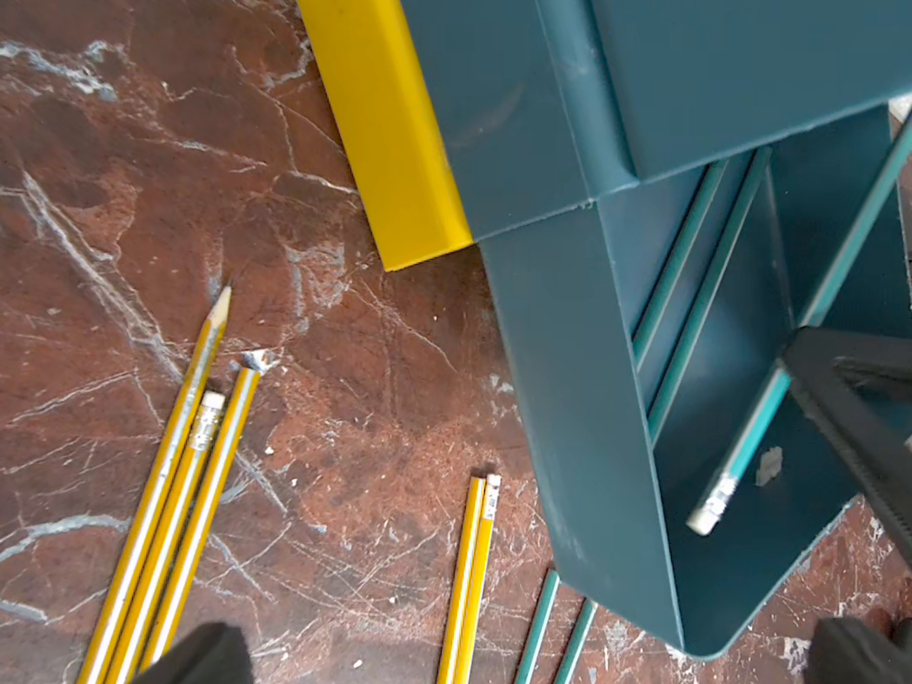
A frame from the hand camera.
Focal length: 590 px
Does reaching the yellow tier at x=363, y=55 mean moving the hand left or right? Left.
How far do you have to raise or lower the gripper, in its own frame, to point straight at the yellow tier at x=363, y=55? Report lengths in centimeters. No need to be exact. Up 7 cm.
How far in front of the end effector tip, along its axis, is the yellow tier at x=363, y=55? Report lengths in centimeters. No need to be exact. Approx. 16 cm.
